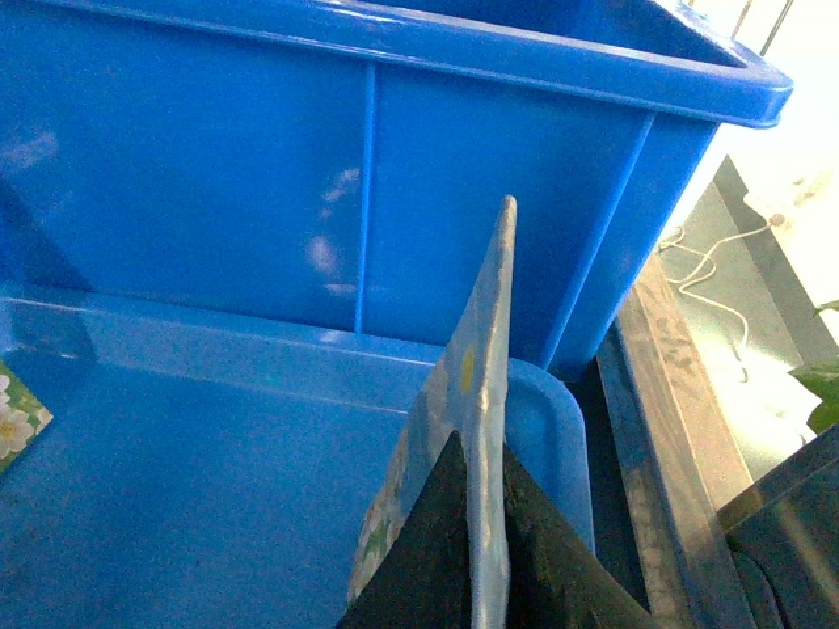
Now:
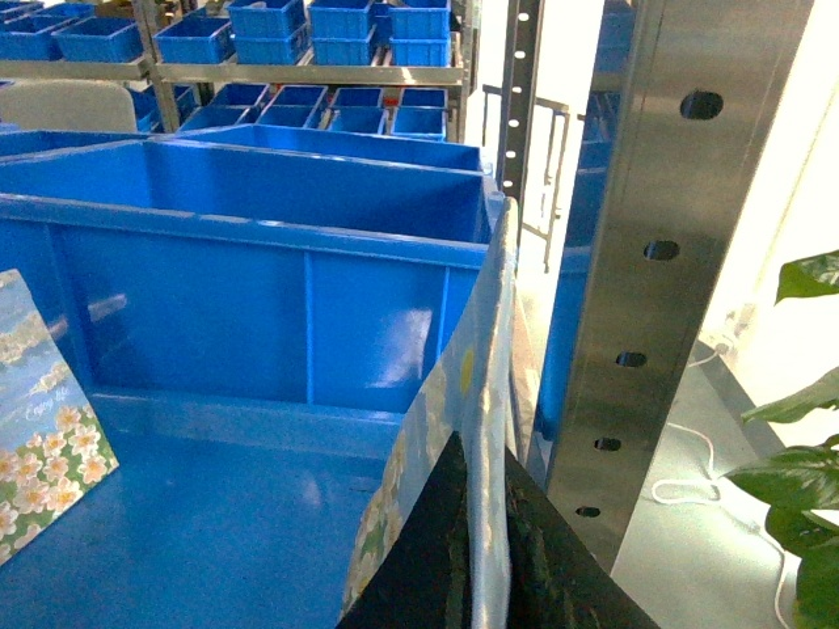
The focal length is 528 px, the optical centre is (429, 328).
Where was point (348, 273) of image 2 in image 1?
[448, 106]
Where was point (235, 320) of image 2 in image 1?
[227, 187]
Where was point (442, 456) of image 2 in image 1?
on the gripper
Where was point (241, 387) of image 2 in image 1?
[244, 296]
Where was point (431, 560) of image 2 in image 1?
on the gripper
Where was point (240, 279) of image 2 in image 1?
[234, 109]
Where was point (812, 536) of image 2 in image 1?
out of view
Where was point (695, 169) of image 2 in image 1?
out of view
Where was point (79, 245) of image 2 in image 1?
out of view
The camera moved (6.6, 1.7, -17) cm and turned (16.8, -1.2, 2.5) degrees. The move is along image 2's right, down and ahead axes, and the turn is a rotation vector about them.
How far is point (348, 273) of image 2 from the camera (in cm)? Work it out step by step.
Same point in image 1: (448, 106)
Lens distortion: small
Without the rotation = (448, 106) rotated by (-16.8, 1.2, -2.5) degrees = (452, 272)
Parallax in x = 452 − 348 = 104 px
Pixels from centre = 452 − 429 = 23 px
Depth = (focal length × move right − pixels from centre × move ahead) ÷ parallax = (528 × 6.6 − 23 × (-17)) ÷ 104 = (3484.8 − (-391)) ÷ 104 = 3875.8 ÷ 104 = 37.3 cm
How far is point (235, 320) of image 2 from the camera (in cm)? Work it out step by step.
Same point in image 1: (227, 187)
Lens distortion: small
Without the rotation = (227, 187) rotated by (-16.8, 1.2, -2.5) degrees = (243, 354)
Parallax in y = 354 − 320 = 34 px
Pixels from centre = 354 − 328 = 26 px
Depth = (focal length × move down − pixels from centre × move ahead) ÷ parallax = (528 × 1.7 − 26 × (-17)) ÷ 34 = (897.6 − (-442)) ÷ 34 = 1339.6 ÷ 34 = 39.4 cm
